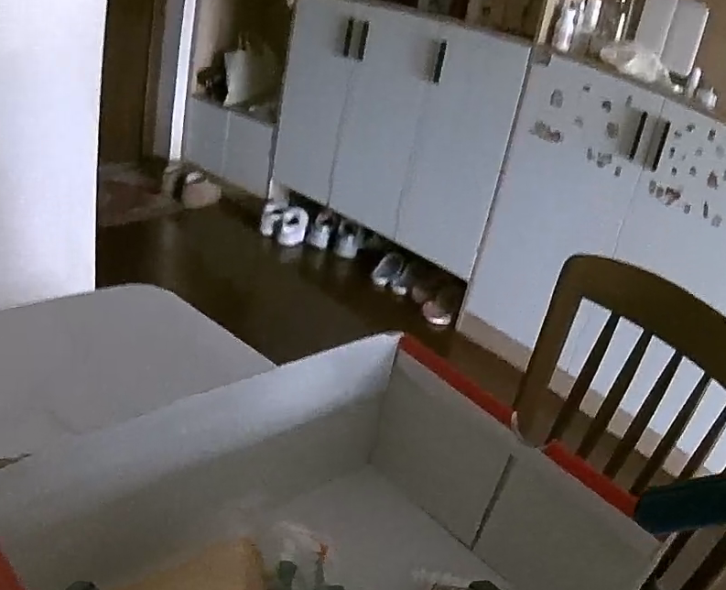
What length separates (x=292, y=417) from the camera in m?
0.390

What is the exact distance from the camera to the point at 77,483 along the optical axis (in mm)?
287

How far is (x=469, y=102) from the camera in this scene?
2.088m

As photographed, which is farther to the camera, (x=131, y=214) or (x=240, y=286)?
(x=131, y=214)

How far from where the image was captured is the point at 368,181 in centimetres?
243.2

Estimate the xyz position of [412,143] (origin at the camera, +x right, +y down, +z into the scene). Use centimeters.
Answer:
(17.0, -51.0, 226.2)

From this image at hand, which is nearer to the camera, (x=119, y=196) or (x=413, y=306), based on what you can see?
(x=413, y=306)

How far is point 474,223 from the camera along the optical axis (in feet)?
7.115

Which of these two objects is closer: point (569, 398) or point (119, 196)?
point (569, 398)

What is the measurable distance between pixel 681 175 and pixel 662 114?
0.550 feet

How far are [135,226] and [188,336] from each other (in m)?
2.174

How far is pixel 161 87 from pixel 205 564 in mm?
3061

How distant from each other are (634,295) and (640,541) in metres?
0.649

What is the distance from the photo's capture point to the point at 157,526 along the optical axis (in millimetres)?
337

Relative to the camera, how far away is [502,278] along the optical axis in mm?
2148

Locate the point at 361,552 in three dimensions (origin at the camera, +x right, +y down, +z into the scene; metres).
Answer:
(0.001, 0.156, 0.398)

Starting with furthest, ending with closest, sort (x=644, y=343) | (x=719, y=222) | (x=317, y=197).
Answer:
(x=317, y=197) > (x=719, y=222) > (x=644, y=343)

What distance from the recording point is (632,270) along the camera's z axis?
92.0 cm

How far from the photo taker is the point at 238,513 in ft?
1.276

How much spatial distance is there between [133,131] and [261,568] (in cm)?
310.8

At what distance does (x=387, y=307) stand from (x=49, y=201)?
4.445 feet

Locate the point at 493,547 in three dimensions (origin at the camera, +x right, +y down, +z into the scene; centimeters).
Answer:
(8.5, 15.4, 40.3)

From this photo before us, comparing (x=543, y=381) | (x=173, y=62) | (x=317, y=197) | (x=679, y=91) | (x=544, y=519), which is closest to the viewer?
(x=544, y=519)
